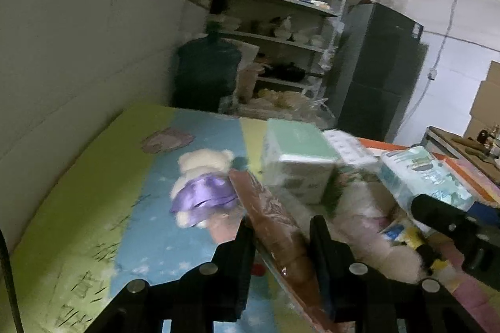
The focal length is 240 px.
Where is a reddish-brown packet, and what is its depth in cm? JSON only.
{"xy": [281, 246], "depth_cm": 9.9}
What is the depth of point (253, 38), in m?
1.892
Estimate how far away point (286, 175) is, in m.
0.249
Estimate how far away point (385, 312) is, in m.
0.054
